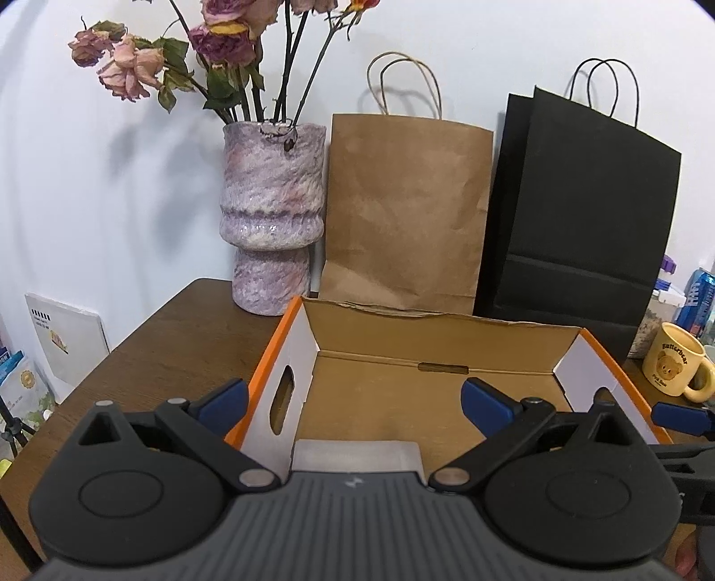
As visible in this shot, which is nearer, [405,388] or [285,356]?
[285,356]

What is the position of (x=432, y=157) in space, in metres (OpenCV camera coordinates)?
(0.091, -0.169, 0.368)

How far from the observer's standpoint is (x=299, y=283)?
43.1cm

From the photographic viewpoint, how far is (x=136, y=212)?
1.670 feet

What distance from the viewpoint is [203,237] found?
0.513 m

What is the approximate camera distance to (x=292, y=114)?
0.411 m

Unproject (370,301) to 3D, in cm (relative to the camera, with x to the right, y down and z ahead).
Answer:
(1.8, 0.5, 43.3)

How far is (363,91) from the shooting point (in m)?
0.392

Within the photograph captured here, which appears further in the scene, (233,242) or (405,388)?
(233,242)

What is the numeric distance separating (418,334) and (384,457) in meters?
0.166

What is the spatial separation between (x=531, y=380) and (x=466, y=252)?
17.7cm

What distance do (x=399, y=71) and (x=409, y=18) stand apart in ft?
0.284

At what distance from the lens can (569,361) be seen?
0.330 m

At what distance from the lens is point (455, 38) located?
0.339 meters

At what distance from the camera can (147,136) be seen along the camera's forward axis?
445 mm

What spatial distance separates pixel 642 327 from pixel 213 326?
2.039 ft

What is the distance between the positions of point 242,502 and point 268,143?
34.5 cm

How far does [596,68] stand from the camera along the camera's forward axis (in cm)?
31.2

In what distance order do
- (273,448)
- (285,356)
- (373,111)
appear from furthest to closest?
(373,111) → (285,356) → (273,448)

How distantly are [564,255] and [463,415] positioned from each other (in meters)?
0.224

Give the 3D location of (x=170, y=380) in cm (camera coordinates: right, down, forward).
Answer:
(-18.8, 8.3, 29.4)

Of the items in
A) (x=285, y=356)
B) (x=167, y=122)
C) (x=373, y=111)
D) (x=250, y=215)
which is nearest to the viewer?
(x=285, y=356)
